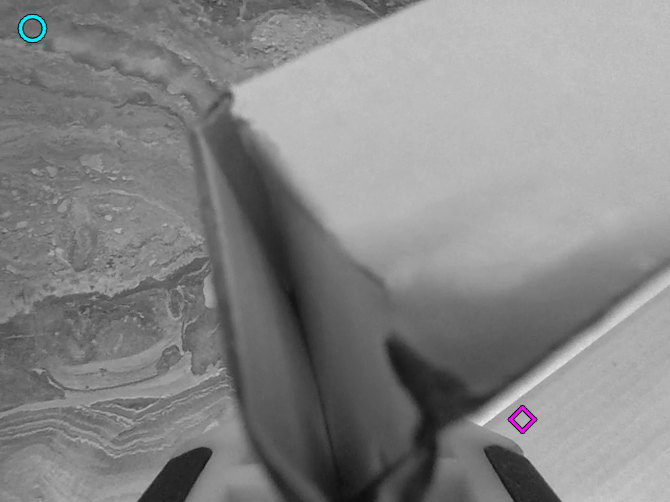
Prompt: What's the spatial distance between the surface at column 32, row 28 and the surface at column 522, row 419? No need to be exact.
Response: About 26 centimetres

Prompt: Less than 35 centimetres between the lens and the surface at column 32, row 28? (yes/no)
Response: Yes

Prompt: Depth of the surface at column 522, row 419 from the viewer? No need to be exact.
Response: About 14 centimetres

